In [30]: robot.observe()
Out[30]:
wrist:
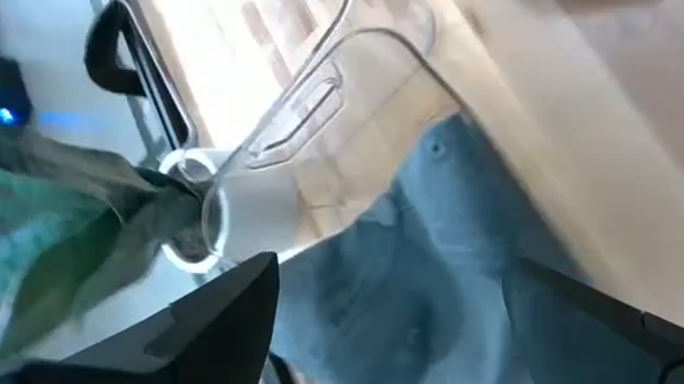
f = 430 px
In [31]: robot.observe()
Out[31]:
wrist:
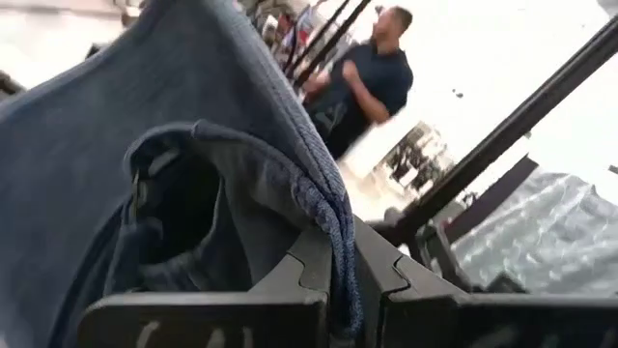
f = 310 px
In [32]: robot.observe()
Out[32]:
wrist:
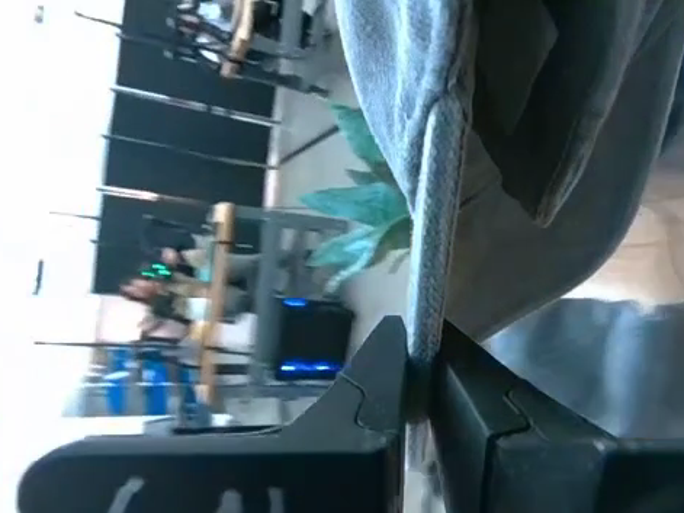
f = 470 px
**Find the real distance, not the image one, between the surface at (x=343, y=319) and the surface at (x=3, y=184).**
I'd say 275.6 centimeters.

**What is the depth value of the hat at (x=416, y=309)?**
That's 8.4 centimeters.

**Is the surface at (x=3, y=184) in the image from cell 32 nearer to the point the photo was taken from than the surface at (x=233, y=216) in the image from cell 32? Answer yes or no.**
No

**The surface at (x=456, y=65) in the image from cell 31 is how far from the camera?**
Close to 382.2 centimeters.

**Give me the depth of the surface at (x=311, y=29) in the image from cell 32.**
It's roughly 372.0 centimeters from the lens.

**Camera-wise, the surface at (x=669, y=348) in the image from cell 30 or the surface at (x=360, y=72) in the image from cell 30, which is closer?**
The closer one is the surface at (x=669, y=348) in the image from cell 30.

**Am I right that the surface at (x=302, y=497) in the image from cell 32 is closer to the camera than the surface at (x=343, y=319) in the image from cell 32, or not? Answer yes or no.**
Yes

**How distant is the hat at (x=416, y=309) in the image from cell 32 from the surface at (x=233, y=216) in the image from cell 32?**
Around 301.7 centimeters, point to point.

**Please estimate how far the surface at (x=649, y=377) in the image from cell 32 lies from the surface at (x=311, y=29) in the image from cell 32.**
The distance is about 389.2 centimeters.

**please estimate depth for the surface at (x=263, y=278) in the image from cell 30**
9.0 centimeters, roughly.

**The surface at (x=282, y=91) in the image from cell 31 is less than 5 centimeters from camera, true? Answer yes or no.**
No

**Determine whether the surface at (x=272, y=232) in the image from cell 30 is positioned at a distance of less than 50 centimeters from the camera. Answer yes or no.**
Yes

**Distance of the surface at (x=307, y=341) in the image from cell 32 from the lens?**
Depth: 288.7 centimeters.

